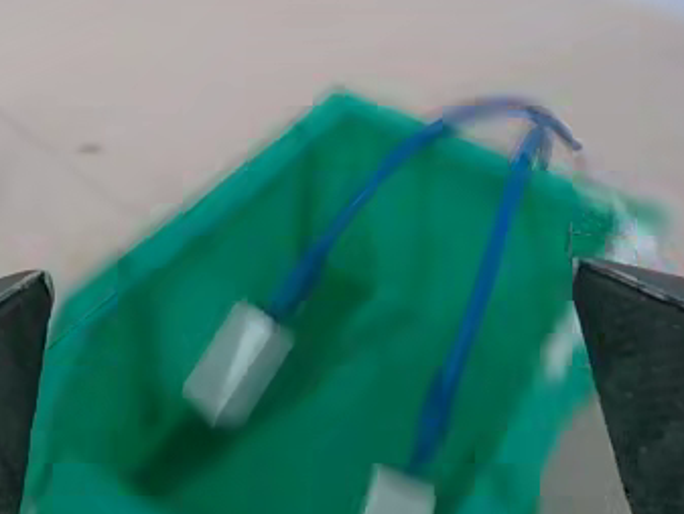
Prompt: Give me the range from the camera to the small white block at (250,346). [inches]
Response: 9.0

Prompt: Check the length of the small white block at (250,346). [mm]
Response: 34

